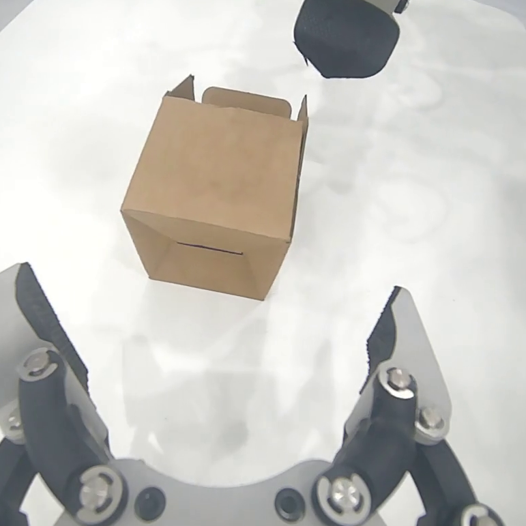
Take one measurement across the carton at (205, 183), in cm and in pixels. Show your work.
Actual size: about 8.1 cm
Edges: (135, 169), (296, 201)
Size in the image = sqrt((296 - 135)^2 + (201 - 169)^2) = 164 px
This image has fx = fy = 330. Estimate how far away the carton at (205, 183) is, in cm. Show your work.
Distance from the camera = focal length * actual size / size in the image = 330 * 8.1 / 164 = 16.3 cm
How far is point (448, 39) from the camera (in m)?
0.37
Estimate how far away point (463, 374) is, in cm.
20.8
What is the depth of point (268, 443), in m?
0.18
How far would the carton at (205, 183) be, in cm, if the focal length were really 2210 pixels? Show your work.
Distance from the camera = focal length * actual size / size in the image = 2210 * 8.1 / 164 = 109.2 cm
